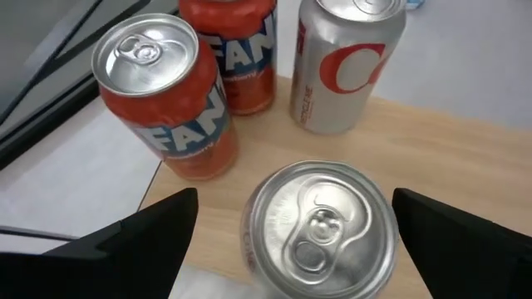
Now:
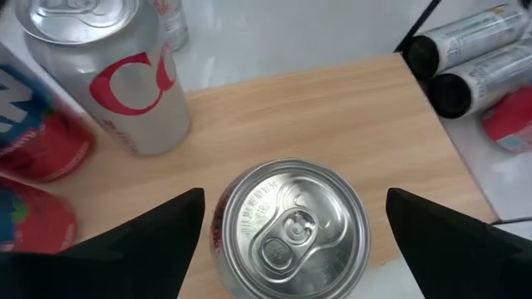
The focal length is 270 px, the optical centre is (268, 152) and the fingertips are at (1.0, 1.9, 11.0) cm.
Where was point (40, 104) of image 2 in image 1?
[270, 55]
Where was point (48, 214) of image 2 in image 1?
[230, 138]
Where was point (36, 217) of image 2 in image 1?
[227, 135]
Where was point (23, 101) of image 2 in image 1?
[266, 48]
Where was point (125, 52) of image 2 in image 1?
[371, 38]
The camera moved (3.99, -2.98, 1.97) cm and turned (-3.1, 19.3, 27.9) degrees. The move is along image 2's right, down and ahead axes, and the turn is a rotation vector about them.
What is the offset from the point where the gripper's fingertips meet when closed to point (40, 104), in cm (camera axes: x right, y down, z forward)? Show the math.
Match in image 1: (270, 55)
Lens distortion: small
Without the rotation = (270, 55) rotated by (3.1, -19.3, -27.9) degrees = (122, 64)
Disparity in x = 122 − 40 = 82 px
Pixels from centre = 122 − 268 = -146 px
Depth = (focal length × move right − pixels from centre × move ahead) ÷ disparity = (270 × 3.99 − (-146) × 1.97) ÷ 82 = (1077.3 − (-287.62)) ÷ 82 = 1364.92 ÷ 82 = 16.6 cm
Right of the camera ≈ -14.2 cm
Down from the camera ≈ -3.0 cm
From the fingertips = (right, down, depth) − fingertips = (-14.2, -3.0, 16.6) − (1.0, 1.9, 11.0) = (-15.2, -4.9, 5.6) cm
Between the fingers? no
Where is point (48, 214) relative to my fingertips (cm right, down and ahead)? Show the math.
Match in image 1: (230, 138)
Lens distortion: small
Without the rotation = (230, 138) rotated by (3.1, -19.3, -27.9) degrees = (126, 167)
Disparity in x = 126 − 48 = 78 px
Pixels from centre = 126 − 268 = -142 px
Depth = (focal length × move right − pixels from centre × move ahead) ÷ disparity = (270 × 3.99 − (-142) × 1.97) ÷ 78 = (1077.3 − (-279.74)) ÷ 78 = 1357.04 ÷ 78 = 17.4 cm
Right of the camera ≈ -14.4 cm
Down from the camera ≈ 4.1 cm
From the fingertips = (right, down, depth) − fingertips = (-14.4, 4.1, 17.4) − (1.0, 1.9, 11.0) = (-15.4, 2.2, 6.4) cm
Between the fingers? no
